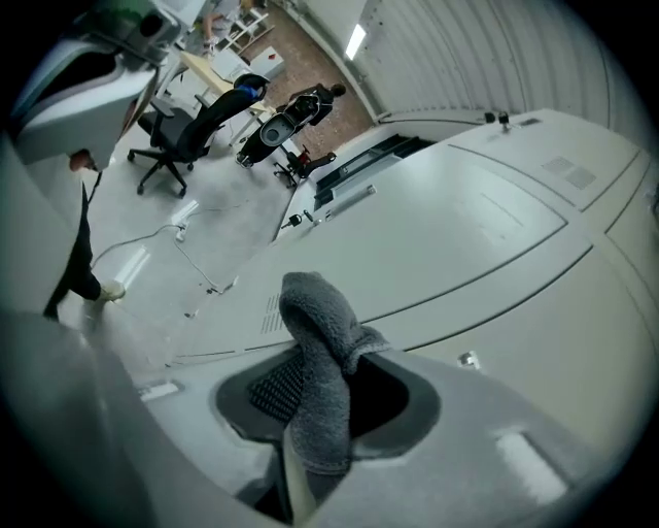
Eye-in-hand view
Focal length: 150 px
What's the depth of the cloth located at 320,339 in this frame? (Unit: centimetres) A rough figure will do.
It's about 9 centimetres away.
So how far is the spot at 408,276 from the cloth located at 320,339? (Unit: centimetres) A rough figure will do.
Around 10 centimetres.
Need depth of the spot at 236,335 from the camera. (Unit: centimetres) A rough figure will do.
About 25 centimetres.
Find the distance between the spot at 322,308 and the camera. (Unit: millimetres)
The camera is 91 millimetres from the spot at 322,308.
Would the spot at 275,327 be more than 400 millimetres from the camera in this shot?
no
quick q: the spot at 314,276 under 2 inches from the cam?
no
